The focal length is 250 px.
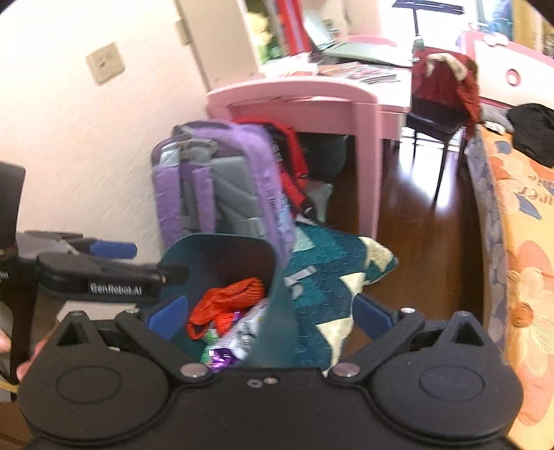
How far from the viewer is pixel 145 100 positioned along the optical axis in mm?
544

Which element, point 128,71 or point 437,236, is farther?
point 437,236

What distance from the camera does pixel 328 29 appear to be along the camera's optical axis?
3.462ft

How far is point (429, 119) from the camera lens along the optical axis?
1.017 m

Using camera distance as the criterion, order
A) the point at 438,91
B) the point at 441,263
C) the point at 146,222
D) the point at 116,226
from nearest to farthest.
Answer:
the point at 116,226 < the point at 146,222 < the point at 441,263 < the point at 438,91

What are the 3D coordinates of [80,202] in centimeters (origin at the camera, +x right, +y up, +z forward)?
(-43.5, 7.6, 46.6)

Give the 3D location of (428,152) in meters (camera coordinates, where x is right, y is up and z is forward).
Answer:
(1.133, 0.602, 1.538)

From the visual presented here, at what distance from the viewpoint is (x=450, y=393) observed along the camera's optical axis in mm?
39

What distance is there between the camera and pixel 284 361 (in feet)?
1.461

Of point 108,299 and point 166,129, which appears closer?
point 108,299

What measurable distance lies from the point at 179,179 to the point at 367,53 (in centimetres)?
95.9

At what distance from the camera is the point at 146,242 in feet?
2.170

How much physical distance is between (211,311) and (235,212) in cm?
21.5

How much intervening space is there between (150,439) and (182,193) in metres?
0.569

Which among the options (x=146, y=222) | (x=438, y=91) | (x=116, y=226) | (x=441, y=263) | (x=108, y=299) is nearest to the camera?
(x=108, y=299)

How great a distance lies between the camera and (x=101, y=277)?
0.417ft

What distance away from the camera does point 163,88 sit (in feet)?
1.902

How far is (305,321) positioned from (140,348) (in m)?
0.566

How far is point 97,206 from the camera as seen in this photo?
0.508 metres

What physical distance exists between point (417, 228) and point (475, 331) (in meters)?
1.280

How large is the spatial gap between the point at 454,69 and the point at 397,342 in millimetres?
1566

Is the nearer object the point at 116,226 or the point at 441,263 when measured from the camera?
the point at 116,226

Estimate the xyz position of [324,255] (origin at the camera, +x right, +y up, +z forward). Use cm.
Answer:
(14.8, -5.5, 71.4)
